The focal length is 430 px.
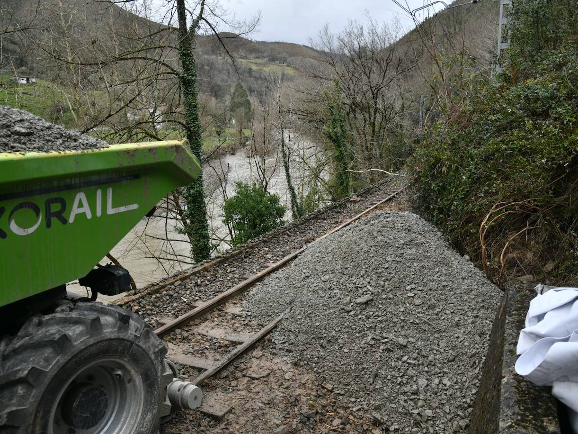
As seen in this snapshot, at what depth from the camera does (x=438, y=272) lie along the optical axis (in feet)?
19.3

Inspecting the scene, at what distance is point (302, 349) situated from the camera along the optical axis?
525 centimetres

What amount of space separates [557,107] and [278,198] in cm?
876

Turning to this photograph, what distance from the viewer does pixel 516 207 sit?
6.98m

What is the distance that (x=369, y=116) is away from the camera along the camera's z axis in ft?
85.9

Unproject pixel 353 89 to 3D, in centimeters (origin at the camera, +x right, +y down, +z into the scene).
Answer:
(397, -782, 2665)

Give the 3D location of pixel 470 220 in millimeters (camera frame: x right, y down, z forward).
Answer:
(3194, 62, 7715)

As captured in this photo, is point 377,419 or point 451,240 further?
point 451,240

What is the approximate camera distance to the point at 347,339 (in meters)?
5.16

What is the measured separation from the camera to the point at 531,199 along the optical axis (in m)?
6.74

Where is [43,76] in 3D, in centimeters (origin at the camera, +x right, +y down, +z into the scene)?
(-818, -468, 1429)

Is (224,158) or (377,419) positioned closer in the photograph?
(377,419)

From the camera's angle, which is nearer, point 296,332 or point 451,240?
point 296,332

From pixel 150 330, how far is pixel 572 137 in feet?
20.4

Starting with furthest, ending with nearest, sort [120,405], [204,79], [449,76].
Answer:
[204,79] > [449,76] > [120,405]

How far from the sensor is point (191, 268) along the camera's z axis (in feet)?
26.7

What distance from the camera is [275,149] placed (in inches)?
964

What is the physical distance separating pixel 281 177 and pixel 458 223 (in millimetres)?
21221

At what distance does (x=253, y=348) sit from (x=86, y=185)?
333cm

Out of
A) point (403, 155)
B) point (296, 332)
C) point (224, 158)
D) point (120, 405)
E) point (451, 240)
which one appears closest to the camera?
point (120, 405)

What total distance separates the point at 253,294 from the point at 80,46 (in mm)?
12115

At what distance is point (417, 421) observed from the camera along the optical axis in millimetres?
4168

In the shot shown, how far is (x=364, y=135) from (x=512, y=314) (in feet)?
76.3
